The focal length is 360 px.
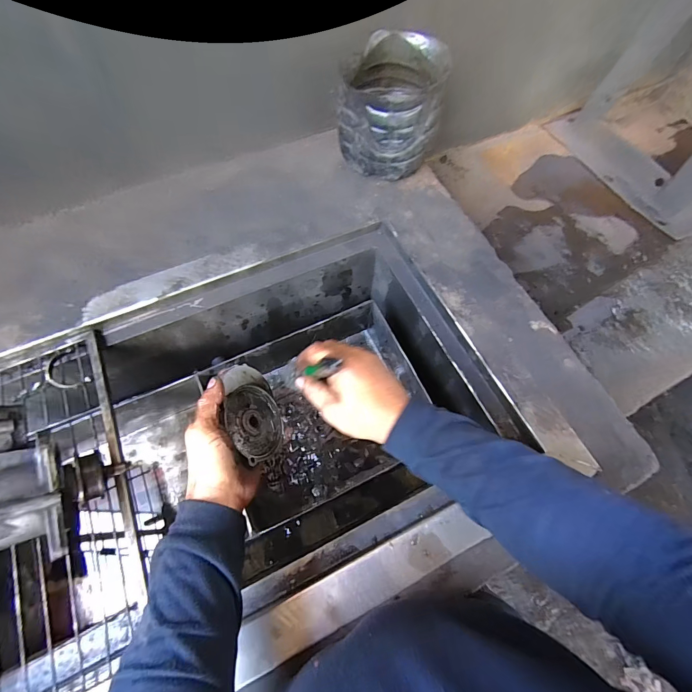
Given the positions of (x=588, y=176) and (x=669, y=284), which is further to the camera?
(x=588, y=176)

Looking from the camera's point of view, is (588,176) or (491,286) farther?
(588,176)

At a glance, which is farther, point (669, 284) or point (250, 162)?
point (669, 284)

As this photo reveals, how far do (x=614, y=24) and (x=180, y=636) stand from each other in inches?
47.86

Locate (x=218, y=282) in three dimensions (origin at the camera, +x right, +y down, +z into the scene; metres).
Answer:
(-0.206, -0.103, 0.583)

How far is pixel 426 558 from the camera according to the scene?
411 millimetres

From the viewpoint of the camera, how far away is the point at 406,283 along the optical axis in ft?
1.979

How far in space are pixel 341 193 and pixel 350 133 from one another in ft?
0.306

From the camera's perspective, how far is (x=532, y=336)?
0.530 metres

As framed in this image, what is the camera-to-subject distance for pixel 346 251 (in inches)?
24.65

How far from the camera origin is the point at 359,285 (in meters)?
0.717

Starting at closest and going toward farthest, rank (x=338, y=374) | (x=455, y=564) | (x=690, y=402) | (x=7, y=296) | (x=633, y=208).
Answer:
(x=338, y=374) < (x=455, y=564) < (x=7, y=296) < (x=633, y=208) < (x=690, y=402)

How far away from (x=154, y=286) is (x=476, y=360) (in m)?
0.505

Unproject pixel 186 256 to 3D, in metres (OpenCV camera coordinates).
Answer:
(-0.257, -0.143, 0.579)

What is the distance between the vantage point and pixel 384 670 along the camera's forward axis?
0.247m

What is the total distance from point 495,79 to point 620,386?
0.748 meters

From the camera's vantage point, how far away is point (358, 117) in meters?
0.561

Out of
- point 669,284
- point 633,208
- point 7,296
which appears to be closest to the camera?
point 7,296

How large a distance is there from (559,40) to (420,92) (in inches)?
21.16

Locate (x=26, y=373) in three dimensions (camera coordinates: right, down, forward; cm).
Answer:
(-46.3, 4.0, 52.3)

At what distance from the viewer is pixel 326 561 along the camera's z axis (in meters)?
0.428

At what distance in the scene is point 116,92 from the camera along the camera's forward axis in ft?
1.779

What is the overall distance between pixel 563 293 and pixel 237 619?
0.752 meters
